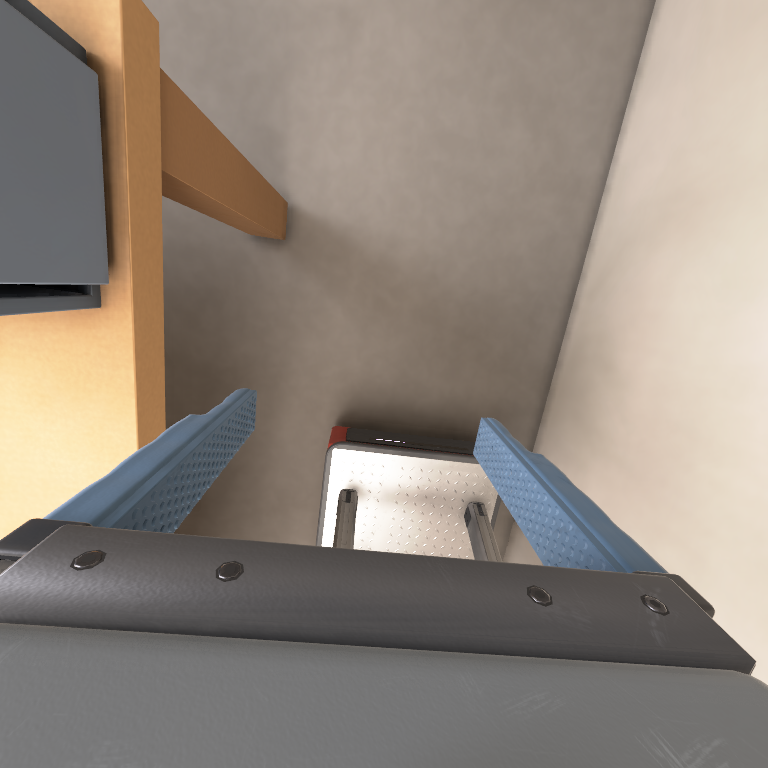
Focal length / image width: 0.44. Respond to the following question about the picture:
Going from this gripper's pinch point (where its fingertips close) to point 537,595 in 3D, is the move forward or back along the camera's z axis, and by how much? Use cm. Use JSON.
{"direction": "back", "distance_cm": 13.8}

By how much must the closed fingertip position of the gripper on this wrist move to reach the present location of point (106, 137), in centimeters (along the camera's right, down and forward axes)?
(-24.8, -25.1, 12.2)

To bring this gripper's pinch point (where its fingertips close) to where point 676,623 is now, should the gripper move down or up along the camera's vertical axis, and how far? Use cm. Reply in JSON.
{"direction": "down", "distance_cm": 2.3}

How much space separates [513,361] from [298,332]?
689mm

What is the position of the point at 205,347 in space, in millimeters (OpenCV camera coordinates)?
(-548, -112, 1094)

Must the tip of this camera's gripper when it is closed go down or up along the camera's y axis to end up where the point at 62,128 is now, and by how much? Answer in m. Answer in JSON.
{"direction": "up", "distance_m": 0.222}

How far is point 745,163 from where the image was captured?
63.7cm

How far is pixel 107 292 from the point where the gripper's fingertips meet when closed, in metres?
0.34

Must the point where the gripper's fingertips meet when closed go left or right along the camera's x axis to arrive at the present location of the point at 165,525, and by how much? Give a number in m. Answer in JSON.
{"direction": "left", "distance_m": 0.060}

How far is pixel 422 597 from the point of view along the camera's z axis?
0.07 m

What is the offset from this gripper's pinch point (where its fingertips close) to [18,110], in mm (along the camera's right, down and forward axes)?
(-240, -209, 36)

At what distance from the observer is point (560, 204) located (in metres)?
1.03

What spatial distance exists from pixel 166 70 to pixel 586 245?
123.2cm

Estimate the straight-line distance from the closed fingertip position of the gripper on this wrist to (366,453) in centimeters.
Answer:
81.8

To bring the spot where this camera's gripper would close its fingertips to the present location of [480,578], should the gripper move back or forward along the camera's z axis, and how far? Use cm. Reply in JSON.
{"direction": "back", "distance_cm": 13.6}

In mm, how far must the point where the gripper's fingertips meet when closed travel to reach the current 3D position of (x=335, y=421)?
988

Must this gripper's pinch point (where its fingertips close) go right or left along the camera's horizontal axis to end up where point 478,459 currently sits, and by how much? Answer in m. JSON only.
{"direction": "right", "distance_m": 0.063}

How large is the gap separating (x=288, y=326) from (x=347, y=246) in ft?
0.97

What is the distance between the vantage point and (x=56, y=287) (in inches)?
13.71

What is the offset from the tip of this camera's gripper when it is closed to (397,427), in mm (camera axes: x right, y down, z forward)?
(54, 123, 987)
